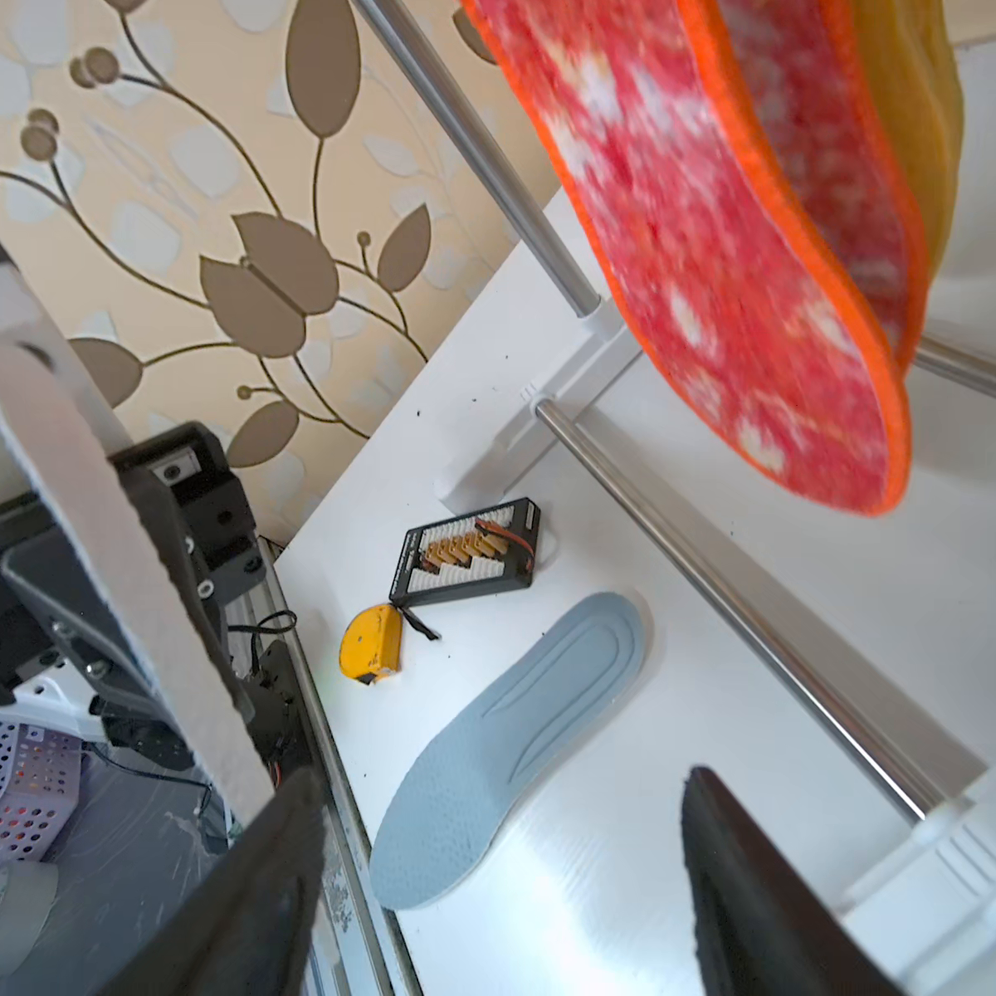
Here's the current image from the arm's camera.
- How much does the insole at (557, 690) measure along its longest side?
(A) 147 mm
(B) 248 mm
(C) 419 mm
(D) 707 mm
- (B) 248 mm
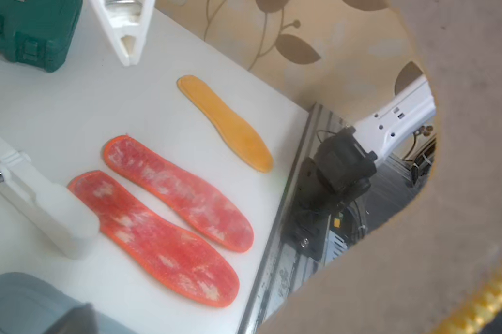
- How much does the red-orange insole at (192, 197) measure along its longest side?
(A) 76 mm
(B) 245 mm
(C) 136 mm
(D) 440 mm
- (B) 245 mm
